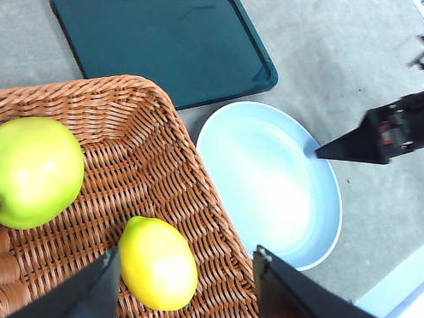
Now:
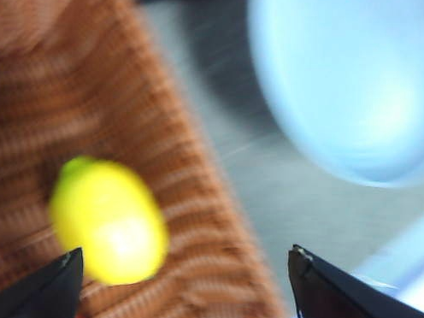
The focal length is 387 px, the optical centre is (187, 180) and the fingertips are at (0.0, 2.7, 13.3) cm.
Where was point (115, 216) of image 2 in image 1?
[168, 254]
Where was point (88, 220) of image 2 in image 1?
[148, 257]
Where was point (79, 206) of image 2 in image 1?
[142, 247]
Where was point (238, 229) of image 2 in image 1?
[246, 269]
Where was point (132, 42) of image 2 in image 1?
[180, 133]
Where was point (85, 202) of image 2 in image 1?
[146, 244]
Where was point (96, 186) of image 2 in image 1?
[154, 233]
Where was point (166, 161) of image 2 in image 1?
[196, 219]
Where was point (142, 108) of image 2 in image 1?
[180, 180]
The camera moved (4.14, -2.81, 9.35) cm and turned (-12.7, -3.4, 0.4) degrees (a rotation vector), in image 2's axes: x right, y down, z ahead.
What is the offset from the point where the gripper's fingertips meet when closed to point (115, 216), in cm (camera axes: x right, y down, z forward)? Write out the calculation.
Match in image 1: (168, 254)
Lens distortion: small
Corrected for the turn = (168, 254) rotated by (12.7, 3.4, -0.4) degrees = (191, 167)
Disparity in x = 191 - 115 = 76 px
Pixels from centre = 191 - 187 = 4 px
Depth = (focal length * move right - pixels from centre * move ahead) / disparity = (387 * 4.14 - 4 * 9.35) / 76 = (1602.18 - 37.4) / 76 = 1564.78 / 76 = 20.6 cm
Right of the camera = (x - centre x) * depth / focal length = (115 - 187) * 20.6 / 387 = -3.8 cm
Down from the camera = (y - centre y) * depth / focal length = (216 - 180) * 20.6 / 387 = 1.9 cm
From the fingertips = (right, down, depth) - fingertips = (-3.8, 1.9, 20.6) - (0.0, 2.7, 13.3) = (-3.8, -0.8, 7.3) cm
Is that point where the fingertips would close? no
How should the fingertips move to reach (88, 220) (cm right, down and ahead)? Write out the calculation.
Match in image 1: (148, 257)
Lens distortion: small
Corrected for the turn = (148, 257) rotated by (12.7, 3.4, -0.4) degrees = (172, 170)
Disparity in x = 172 - 88 = 84 px
Pixels from centre = 172 - 187 = -15 px
Depth = (focal length * move right - pixels from centre * move ahead) / disparity = (387 * 4.14 - (-15) * 9.35) / 84 = (1602.18 - (-140.25)) / 84 = 1742.43 / 84 = 20.7 cm
Right of the camera = (x - centre x) * depth / focal length = (88 - 187) * 20.7 / 387 = -5.3 cm
Down from the camera = (y - centre y) * depth / focal length = (220 - 180) * 20.7 / 387 = 2.1 cm
From the fingertips = (right, down, depth) - fingertips = (-5.3, 2.1, 20.7) - (0.0, 2.7, 13.3) = (-5.3, -0.6, 7.4) cm
Is that point where the fingertips would close? no
